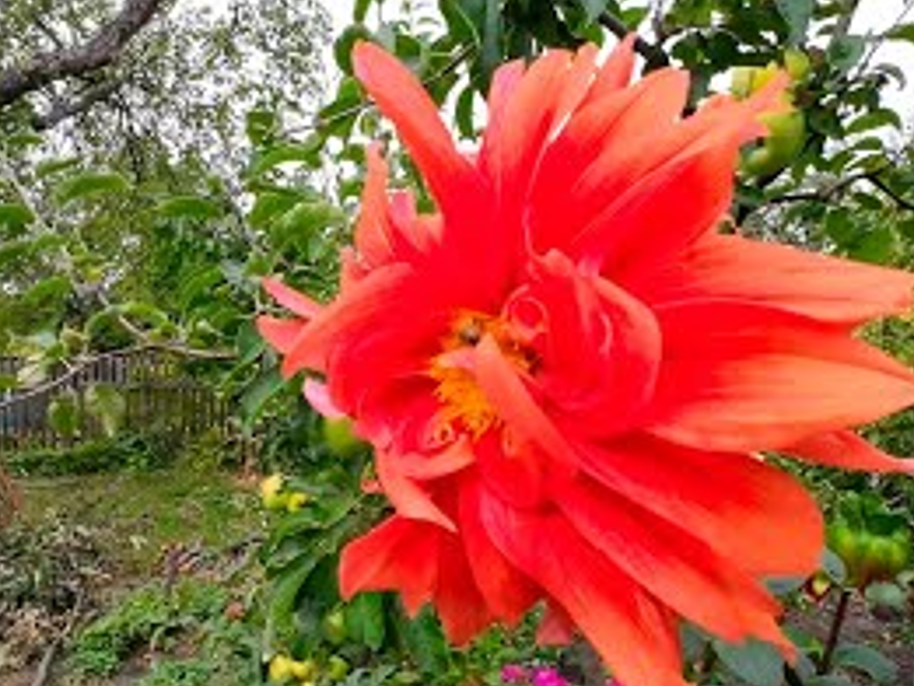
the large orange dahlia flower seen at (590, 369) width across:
19 cm
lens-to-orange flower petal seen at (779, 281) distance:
27 cm
